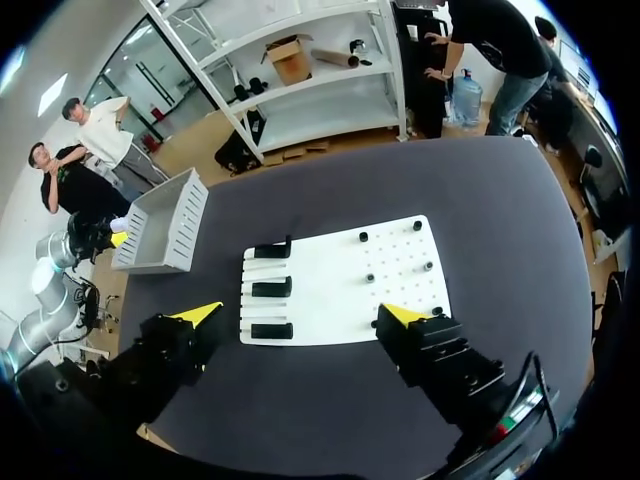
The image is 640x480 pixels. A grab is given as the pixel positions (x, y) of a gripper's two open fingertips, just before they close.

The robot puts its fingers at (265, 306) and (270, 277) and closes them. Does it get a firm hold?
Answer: Yes

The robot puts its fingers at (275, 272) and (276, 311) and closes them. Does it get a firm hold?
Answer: Yes

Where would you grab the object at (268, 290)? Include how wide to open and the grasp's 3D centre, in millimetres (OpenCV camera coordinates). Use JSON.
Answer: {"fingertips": [[277, 277], [277, 305]], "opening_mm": 42, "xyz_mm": [-43, 83, 294]}

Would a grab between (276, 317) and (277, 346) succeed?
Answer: Yes

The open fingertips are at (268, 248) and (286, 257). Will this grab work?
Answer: No

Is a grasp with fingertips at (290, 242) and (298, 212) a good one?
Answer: No

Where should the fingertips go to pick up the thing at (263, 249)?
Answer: [[276, 265], [277, 240]]

